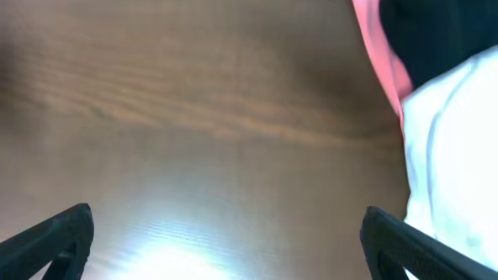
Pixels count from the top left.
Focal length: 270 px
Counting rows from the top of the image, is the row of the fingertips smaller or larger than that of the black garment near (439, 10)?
larger
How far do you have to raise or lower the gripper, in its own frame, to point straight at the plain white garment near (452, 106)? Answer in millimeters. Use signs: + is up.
-25
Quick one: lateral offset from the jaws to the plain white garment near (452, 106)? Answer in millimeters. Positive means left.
-232
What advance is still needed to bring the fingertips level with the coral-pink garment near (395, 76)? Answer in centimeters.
23.9
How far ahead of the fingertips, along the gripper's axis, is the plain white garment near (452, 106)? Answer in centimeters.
19.3
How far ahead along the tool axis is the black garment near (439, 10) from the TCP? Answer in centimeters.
24.7
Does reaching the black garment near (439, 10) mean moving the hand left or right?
right
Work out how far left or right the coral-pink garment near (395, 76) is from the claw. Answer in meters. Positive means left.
-0.194
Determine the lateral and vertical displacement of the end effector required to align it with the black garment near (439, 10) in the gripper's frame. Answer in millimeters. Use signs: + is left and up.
-228, 65
